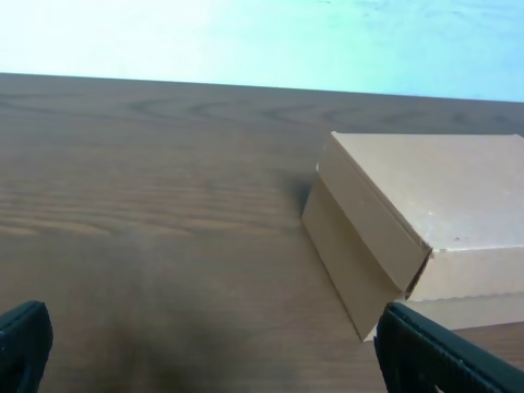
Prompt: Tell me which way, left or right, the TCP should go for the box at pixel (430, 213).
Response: Going by the photo, right.

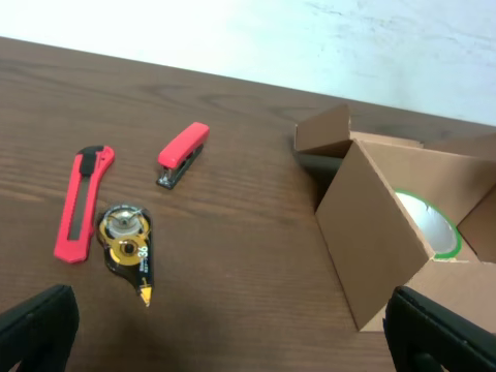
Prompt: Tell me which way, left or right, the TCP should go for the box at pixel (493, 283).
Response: Going by the photo, right.

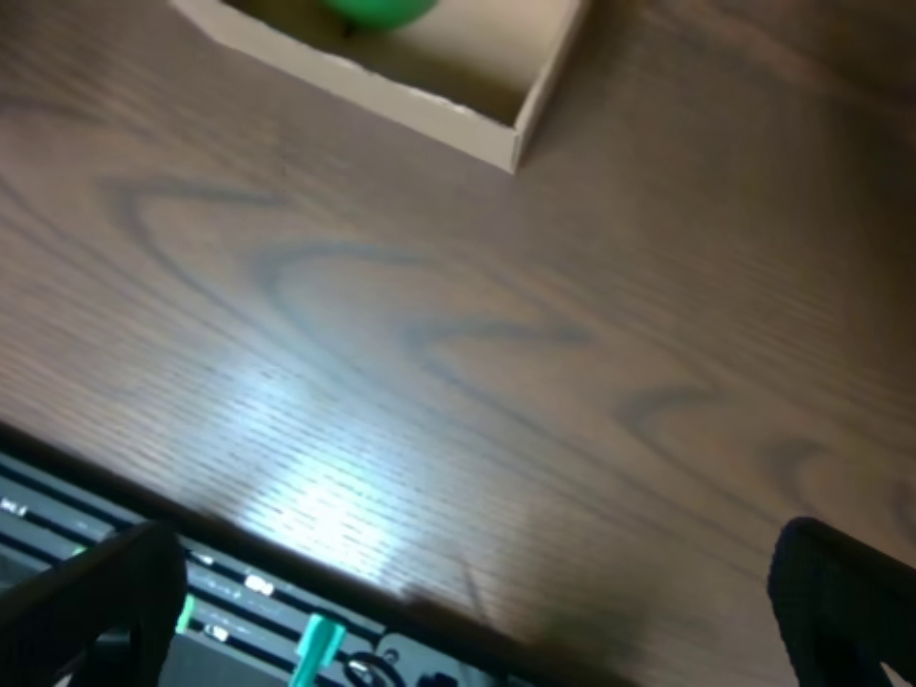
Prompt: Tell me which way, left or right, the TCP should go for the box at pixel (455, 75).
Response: Going by the photo, left.

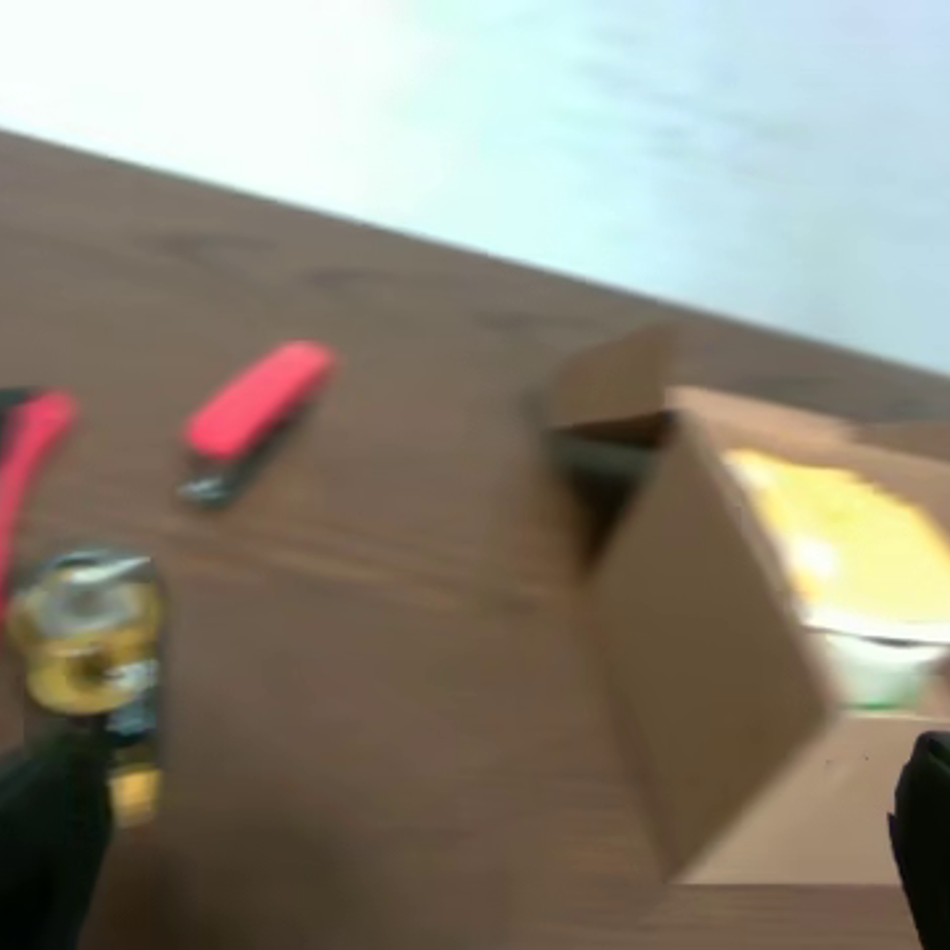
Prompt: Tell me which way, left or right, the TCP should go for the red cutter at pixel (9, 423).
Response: Going by the photo, left.

